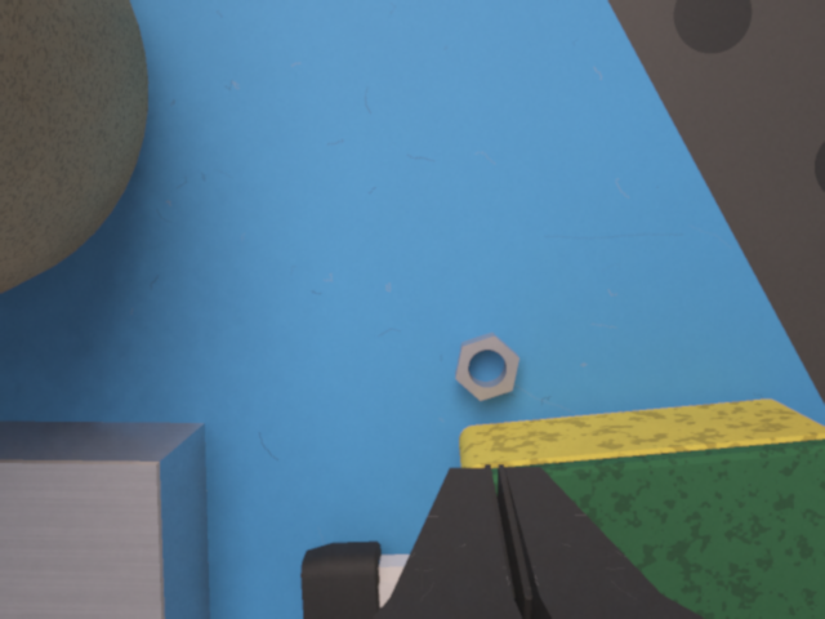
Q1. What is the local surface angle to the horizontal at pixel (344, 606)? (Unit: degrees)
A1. 0

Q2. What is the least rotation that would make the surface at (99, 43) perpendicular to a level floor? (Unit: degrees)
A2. 5

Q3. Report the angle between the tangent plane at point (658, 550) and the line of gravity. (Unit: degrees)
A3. 90

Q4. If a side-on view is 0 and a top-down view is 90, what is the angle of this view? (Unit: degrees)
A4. 84

